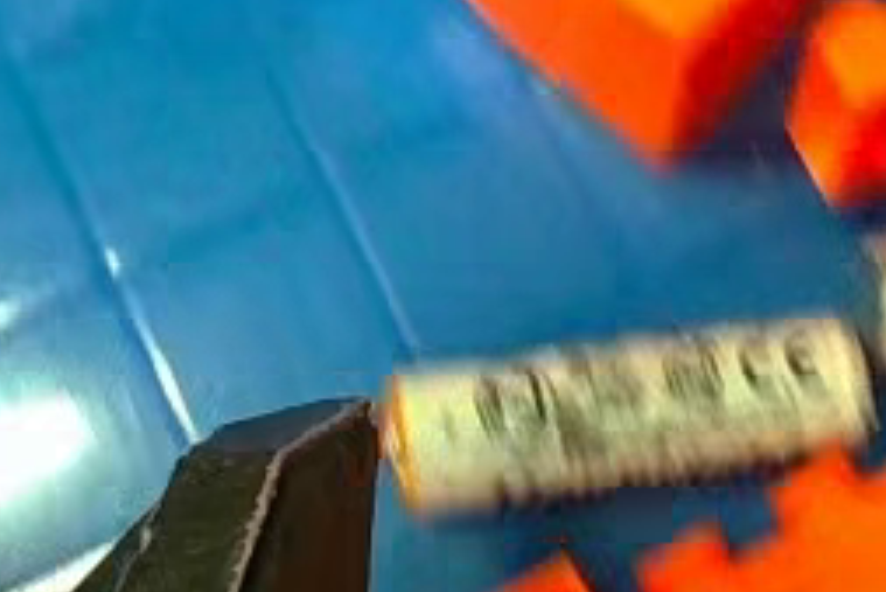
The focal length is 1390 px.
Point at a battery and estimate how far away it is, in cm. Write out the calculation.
Pixel: (723, 397)
Edges: (618, 342), (638, 480)
Apparent size = sqrt((638 - 618)^2 + (480 - 342)^2) = 139 px
Actual size ≈ 1.3 cm
Depth = focal length * actual size / apparent size = 1390 * 1.3 / 139 = 13.0 cm
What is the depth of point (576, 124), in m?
0.15
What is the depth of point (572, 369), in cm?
13.2
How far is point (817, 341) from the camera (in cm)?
13.5
